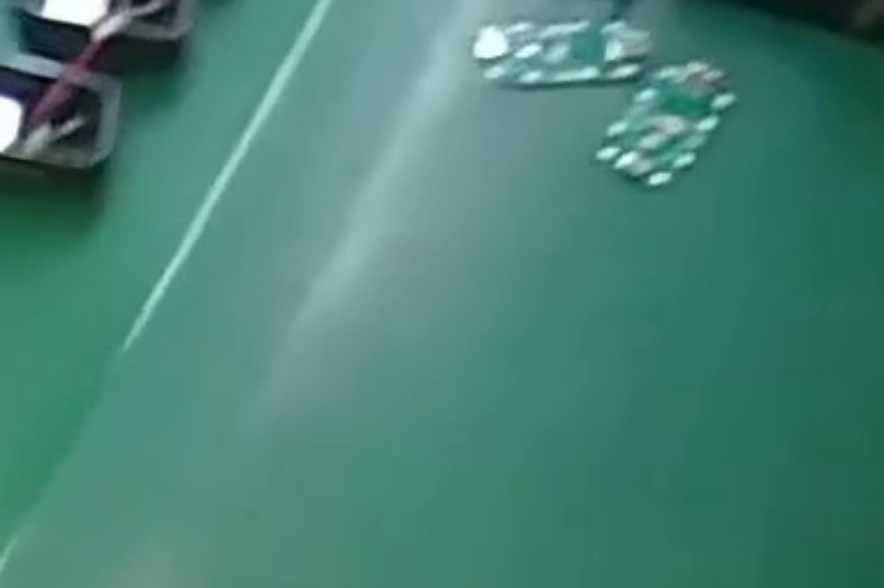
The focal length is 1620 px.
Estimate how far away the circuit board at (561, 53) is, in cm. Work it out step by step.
Opposite edges: (471, 56), (653, 50)
True size: about 7.1 cm
Size in pixels = sqrt((653 - 471)^2 + (56 - 50)^2) = 182 px
Depth = focal length * true size / size in pixels = 1620 * 7.1 / 182 = 63.2 cm
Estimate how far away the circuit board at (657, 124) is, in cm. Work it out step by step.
Opposite edges: (707, 62), (627, 182)
True size: about 5.5 cm
Size in pixels = sqrt((707 - 627)^2 + (182 - 62)^2) = 144 px
Depth = focal length * true size / size in pixels = 1620 * 5.5 / 144 = 61.9 cm
